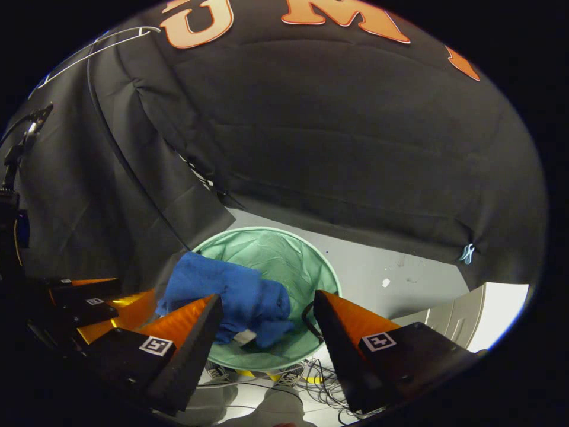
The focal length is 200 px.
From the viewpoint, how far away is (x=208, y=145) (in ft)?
2.446

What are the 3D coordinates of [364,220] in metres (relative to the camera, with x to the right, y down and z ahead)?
(0.356, 0.032, 0.795)

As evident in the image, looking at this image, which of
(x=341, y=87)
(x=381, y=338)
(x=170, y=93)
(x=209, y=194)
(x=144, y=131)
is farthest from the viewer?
(x=209, y=194)

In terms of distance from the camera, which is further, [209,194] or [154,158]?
[209,194]

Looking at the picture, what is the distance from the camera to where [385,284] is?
68.7cm

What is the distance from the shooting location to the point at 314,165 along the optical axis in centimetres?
67.1

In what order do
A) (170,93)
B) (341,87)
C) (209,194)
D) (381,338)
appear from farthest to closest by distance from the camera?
1. (209,194)
2. (170,93)
3. (341,87)
4. (381,338)

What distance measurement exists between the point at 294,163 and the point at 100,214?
2.876 ft

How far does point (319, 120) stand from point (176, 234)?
910 mm

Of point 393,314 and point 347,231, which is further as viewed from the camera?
point 347,231

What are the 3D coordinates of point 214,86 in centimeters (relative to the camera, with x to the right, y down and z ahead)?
(-22.5, -50.2, 49.1)

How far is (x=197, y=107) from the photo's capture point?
58.8 cm

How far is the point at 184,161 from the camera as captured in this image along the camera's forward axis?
86.6 cm

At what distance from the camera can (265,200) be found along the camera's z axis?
0.927 meters

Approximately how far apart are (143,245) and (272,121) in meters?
0.874

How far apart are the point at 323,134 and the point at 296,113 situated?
0.116m

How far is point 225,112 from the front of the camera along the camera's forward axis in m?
0.583

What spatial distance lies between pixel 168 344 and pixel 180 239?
101.6 cm

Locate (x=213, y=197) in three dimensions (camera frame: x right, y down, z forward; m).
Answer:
(-0.382, -0.098, 0.977)

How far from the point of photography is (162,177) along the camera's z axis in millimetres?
811

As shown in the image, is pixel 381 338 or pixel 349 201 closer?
pixel 381 338

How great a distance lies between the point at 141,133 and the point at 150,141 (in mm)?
75

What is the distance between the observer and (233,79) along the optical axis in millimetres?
456
